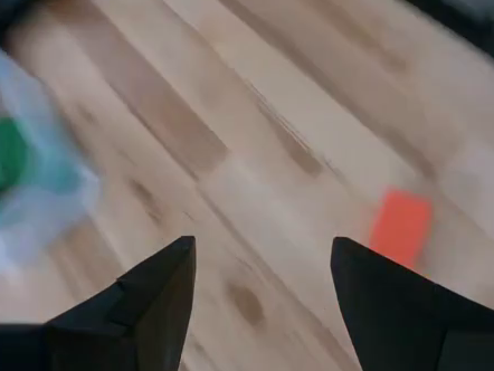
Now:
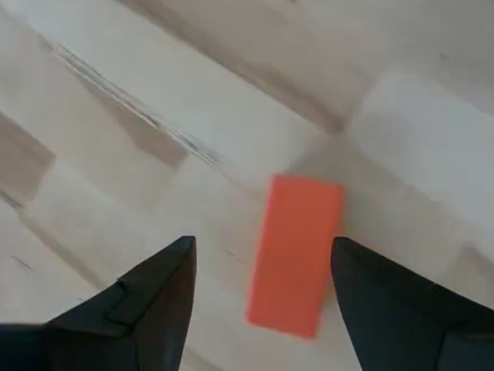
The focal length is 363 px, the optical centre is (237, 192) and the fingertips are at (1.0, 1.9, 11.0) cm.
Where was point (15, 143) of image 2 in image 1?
[203, 137]
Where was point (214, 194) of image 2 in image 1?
[337, 200]
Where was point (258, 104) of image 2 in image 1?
[377, 148]
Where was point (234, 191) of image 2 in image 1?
[351, 201]
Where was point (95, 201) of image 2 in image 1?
[252, 187]
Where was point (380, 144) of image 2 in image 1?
[458, 190]
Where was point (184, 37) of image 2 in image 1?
[333, 94]
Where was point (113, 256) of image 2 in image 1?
[257, 226]
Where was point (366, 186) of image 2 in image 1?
[445, 217]
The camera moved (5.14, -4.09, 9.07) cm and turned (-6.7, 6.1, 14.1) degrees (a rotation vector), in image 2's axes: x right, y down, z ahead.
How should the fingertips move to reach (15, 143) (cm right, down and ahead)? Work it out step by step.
Match in image 1: (203, 137)
Lens distortion: small
Corrected for the turn = (203, 137) rotated by (6.7, -6.1, -14.1) degrees = (144, 107)
Parallax in x = 144 - 15 = 129 px
Pixels from centre = 144 - 237 = -93 px
Depth = (focal length * move right - pixels from centre * move ahead) / parallax = (363 * 5.14 - (-93) * 9.07) / 129 = (1865.82 - (-843.51)) / 129 = 2709.33 / 129 = 21.0 cm
Right of the camera: about -13.0 cm
Down from the camera: about -2.8 cm
From the fingertips = (right, down, depth) - fingertips = (-13.0, -2.8, 21.0) - (1.0, 1.9, 11.0) = (-14.0, -4.7, 10.0) cm
Between the fingers? no
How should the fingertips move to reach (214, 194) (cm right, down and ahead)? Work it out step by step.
Match in image 1: (337, 200)
Lens distortion: small
Corrected for the turn = (337, 200) rotated by (6.7, -6.1, -14.1) degrees = (291, 139)
Parallax in x = 291 - 214 = 77 px
Pixels from centre = 291 - 237 = 54 px
Depth = (focal length * move right - pixels from centre * move ahead) / parallax = (363 * 5.14 - 54 * 9.07) / 77 = (1865.82 - 489.78) / 77 = 1376.04 / 77 = 17.9 cm
Right of the camera = (x - centre x) * depth / focal length = (214 - 237) * 17.9 / 363 = -1.1 cm
Down from the camera = (y - centre y) * depth / focal length = (194 - 192) * 17.9 / 363 = 0.1 cm
From the fingertips = (right, down, depth) - fingertips = (-1.1, 0.1, 17.9) - (1.0, 1.9, 11.0) = (-2.1, -1.8, 6.9) cm
Between the fingers? no
